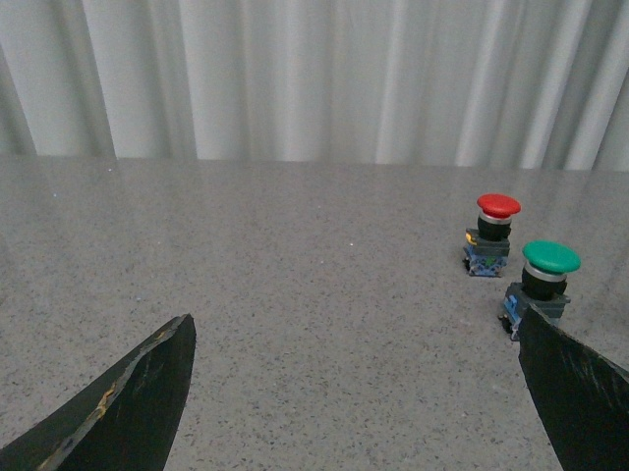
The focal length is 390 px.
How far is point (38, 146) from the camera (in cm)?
69.2
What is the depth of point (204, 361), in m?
0.28
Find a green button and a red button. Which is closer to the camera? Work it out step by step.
Green button: pixel (550, 258), depth: about 27.2 cm
Red button: pixel (498, 206), depth: about 34.9 cm
Comparison: 27.2 < 34.9
Closer to the camera: green button
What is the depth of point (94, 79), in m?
0.66
